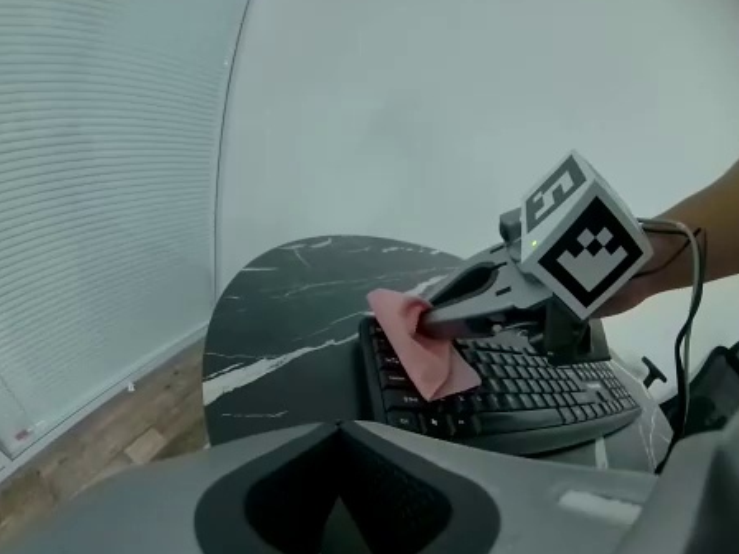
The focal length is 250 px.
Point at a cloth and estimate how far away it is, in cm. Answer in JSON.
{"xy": [434, 368], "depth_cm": 19.6}
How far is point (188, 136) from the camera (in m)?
0.697
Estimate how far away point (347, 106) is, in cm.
73.3
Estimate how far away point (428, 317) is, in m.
0.225
